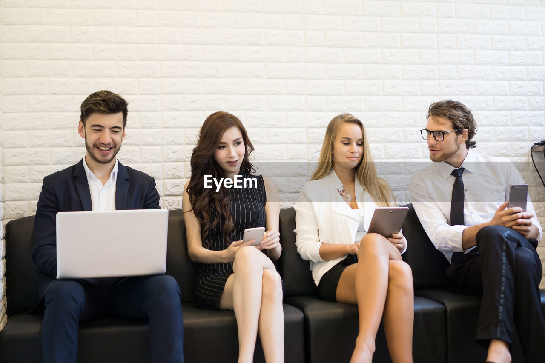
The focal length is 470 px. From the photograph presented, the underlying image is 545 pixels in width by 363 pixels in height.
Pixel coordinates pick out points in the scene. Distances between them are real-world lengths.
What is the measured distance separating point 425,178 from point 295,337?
1.29 meters

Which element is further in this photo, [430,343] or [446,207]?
[446,207]

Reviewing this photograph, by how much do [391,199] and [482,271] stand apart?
0.93 meters

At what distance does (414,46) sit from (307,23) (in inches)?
30.4

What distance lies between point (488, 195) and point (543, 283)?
1.04 m

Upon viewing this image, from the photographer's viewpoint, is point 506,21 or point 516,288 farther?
point 506,21

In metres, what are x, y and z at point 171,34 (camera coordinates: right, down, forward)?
(-0.63, -0.92, 2.91)

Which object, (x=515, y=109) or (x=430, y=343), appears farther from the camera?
(x=515, y=109)

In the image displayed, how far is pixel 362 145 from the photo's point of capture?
2.75m

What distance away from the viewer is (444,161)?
2.86 meters

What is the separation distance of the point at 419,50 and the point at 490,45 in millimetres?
532

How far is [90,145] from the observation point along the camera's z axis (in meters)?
2.35

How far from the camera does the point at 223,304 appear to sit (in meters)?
2.27

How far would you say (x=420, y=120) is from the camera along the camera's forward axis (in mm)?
3223

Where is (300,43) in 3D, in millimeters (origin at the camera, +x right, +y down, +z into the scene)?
(186, -906, 3070)

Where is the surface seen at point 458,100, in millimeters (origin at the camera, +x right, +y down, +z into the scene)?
(1297, -565, 3262)

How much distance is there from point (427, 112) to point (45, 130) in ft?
8.12

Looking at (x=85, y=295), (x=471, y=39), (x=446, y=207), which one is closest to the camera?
(x=85, y=295)

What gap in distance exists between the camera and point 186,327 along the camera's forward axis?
6.81 ft

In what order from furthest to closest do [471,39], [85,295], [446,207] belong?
[471,39], [446,207], [85,295]

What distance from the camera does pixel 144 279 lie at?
6.88 ft

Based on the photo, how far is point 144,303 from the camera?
6.64 ft

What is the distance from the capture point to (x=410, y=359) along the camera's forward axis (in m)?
2.07
